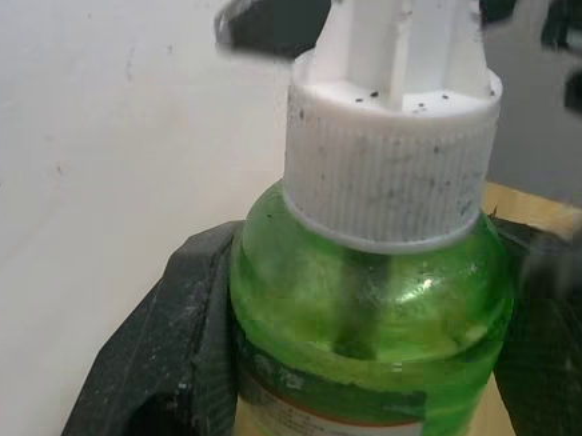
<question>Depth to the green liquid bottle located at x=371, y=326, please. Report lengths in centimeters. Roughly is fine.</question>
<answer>6 cm</answer>
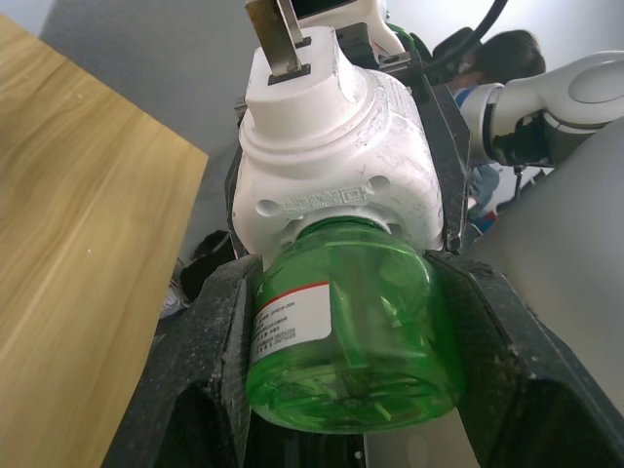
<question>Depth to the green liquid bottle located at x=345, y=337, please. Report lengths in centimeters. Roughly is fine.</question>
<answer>7 cm</answer>
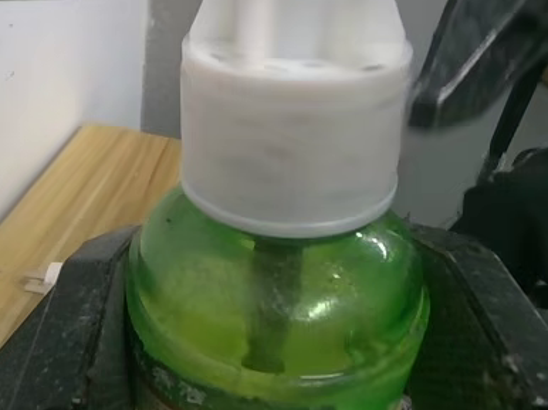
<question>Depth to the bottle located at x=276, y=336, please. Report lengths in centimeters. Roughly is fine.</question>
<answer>7 cm</answer>
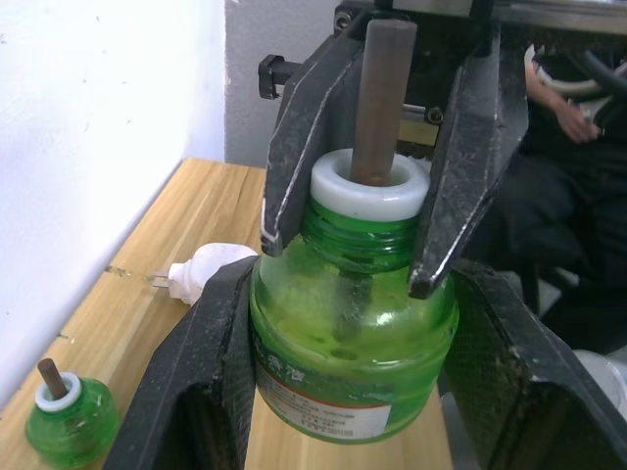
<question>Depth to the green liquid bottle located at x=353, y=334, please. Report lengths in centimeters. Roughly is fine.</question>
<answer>7 cm</answer>
